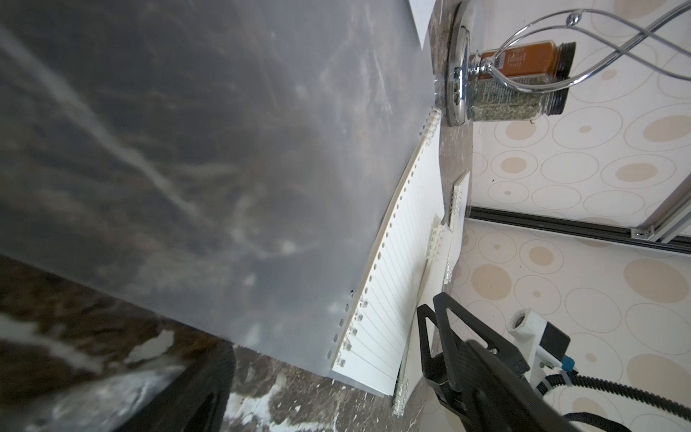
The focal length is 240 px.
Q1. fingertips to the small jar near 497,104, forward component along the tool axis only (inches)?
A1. 11.6

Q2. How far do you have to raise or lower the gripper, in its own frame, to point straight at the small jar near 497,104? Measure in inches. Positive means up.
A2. 2.6

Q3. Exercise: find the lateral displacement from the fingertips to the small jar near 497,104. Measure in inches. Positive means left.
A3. -8.3

